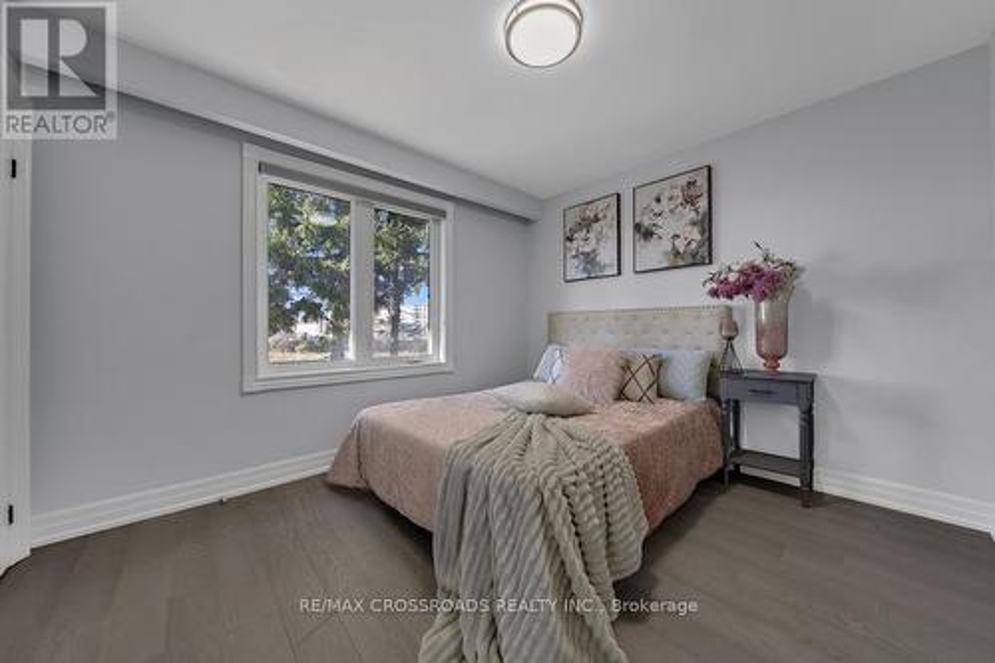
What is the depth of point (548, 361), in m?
3.20
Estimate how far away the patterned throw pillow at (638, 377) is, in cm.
254.5
